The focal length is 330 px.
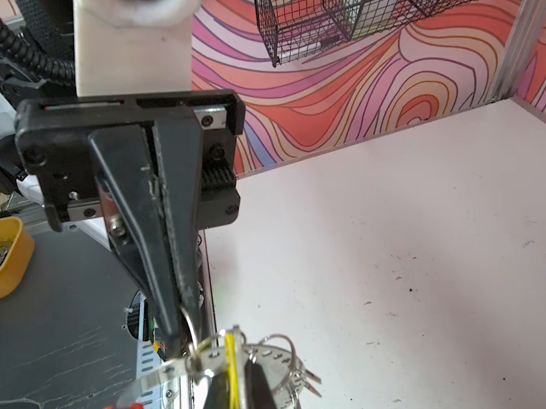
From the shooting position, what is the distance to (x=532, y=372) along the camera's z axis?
44.5 cm

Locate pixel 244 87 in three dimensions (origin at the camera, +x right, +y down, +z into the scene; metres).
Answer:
(-0.064, -0.225, 0.659)

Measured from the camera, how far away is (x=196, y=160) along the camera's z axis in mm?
127

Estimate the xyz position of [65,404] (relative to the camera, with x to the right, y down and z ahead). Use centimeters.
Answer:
(-31.2, 28.1, 45.6)

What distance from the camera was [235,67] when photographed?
626mm

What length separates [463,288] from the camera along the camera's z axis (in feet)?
1.706

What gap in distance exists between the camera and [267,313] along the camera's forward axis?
521 mm

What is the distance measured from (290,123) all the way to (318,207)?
0.210m

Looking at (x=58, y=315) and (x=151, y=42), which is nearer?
(x=151, y=42)

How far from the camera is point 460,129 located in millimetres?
742

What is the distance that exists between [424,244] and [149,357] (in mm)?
474

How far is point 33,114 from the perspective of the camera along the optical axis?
0.379ft

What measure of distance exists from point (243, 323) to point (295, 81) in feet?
1.503

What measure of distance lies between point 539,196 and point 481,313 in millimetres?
252

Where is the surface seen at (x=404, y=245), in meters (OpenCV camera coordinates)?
(0.213, 0.064, 0.575)

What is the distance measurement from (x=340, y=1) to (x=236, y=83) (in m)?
0.234

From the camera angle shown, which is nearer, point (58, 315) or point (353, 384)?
point (353, 384)

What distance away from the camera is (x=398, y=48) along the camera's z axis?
2.292 ft

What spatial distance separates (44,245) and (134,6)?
73.8cm

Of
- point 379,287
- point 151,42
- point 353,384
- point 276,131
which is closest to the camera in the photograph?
point 151,42

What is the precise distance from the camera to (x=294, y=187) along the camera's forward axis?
0.688 m

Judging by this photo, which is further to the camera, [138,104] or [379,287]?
[379,287]

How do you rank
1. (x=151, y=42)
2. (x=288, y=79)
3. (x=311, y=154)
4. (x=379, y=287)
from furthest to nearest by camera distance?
1. (x=311, y=154)
2. (x=288, y=79)
3. (x=379, y=287)
4. (x=151, y=42)
